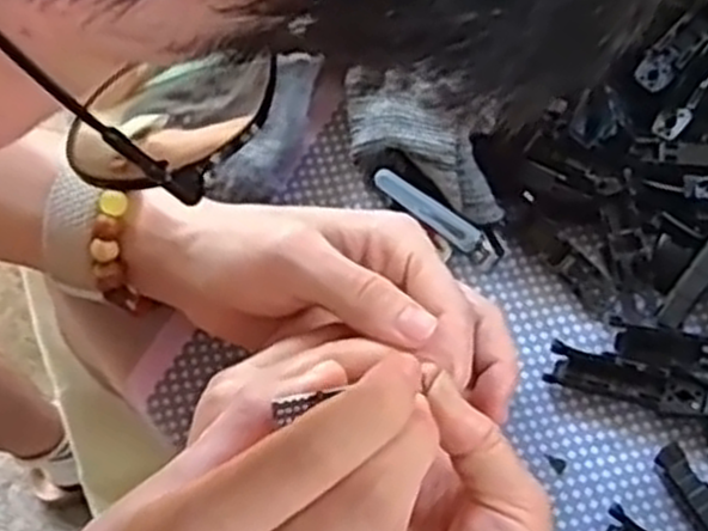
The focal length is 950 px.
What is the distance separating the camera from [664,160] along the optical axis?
414 mm

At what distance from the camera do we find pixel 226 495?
9.20 inches

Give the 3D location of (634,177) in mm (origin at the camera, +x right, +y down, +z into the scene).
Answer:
(125, -39, 415)

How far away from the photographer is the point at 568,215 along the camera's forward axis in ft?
1.376

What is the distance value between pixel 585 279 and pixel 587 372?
44 mm

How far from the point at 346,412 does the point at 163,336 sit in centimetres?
19.8

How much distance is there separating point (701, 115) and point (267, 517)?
287 mm

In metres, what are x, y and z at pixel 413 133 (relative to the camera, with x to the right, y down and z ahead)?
(0.026, -0.056, 0.406)

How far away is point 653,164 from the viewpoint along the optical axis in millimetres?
414

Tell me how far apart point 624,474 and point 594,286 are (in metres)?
0.083

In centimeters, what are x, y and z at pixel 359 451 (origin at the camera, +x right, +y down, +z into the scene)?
(0.2, 4.8, 24.2)

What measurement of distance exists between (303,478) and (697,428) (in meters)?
0.207

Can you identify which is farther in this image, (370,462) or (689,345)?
(689,345)

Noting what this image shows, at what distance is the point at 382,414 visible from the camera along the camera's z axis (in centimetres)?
24.4

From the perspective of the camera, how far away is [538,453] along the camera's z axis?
0.377 m

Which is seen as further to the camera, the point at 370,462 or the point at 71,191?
the point at 71,191

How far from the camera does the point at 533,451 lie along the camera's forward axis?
14.87 inches

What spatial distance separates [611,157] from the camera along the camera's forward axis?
16.51 inches

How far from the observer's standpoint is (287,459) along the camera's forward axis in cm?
23.5

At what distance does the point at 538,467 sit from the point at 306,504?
162 millimetres
